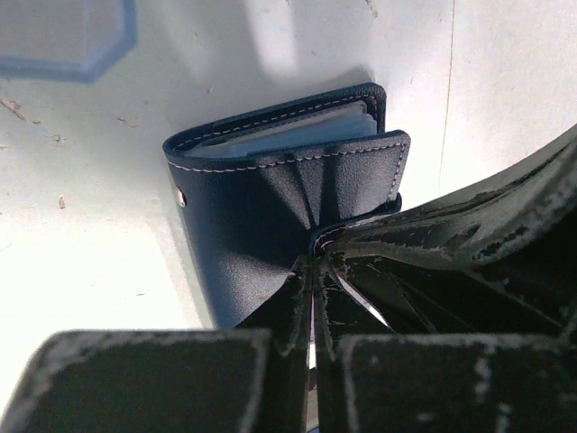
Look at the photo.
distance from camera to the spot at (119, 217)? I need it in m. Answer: 0.127 m
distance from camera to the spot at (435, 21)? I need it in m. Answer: 0.123 m
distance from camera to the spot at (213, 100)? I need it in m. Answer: 0.115 m
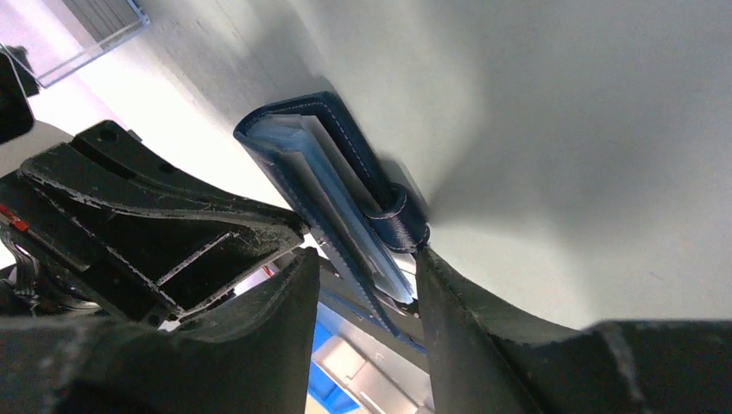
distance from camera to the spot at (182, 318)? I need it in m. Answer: 0.194 m
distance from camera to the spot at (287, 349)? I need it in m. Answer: 0.091 m
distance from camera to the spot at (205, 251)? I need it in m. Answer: 0.180 m
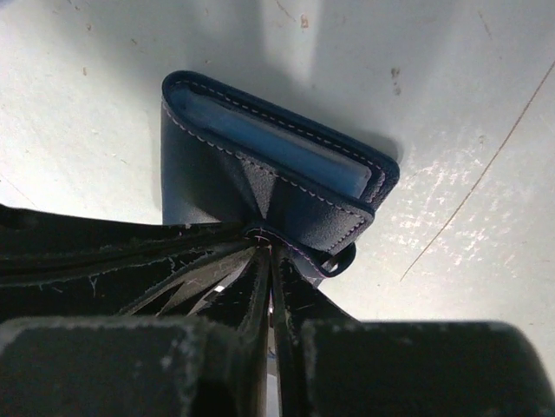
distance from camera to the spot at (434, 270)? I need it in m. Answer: 0.145 m
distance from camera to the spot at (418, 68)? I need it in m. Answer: 0.088 m
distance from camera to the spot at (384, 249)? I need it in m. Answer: 0.146 m
